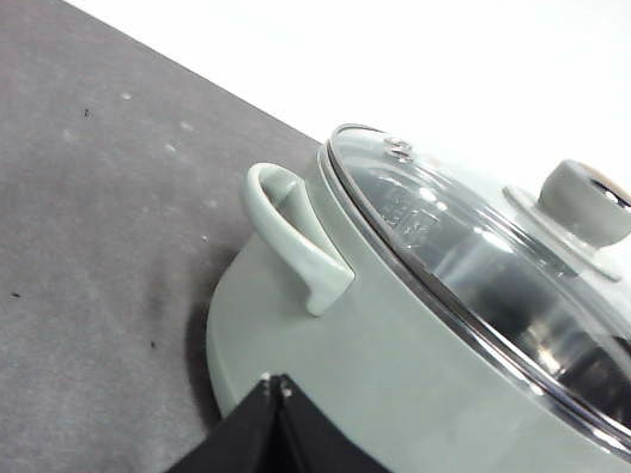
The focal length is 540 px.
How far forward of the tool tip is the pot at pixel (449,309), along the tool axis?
about 5.7cm

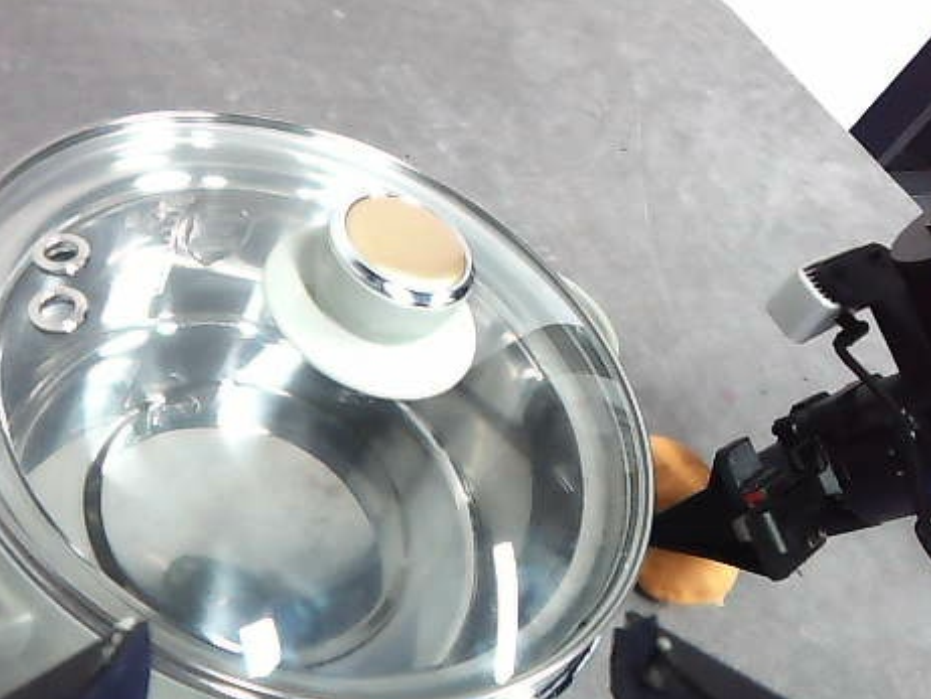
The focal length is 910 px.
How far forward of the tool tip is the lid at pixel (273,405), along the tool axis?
about 28.5cm

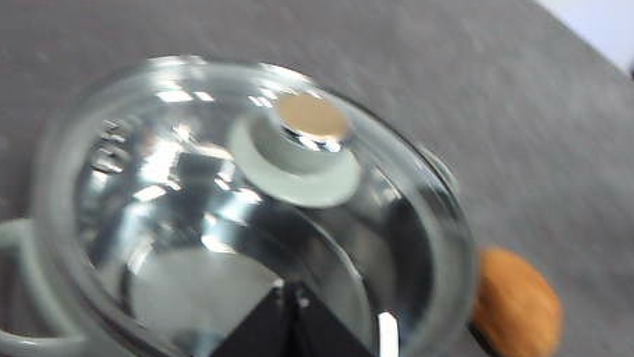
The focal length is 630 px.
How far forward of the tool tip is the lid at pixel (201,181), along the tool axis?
about 27.8cm

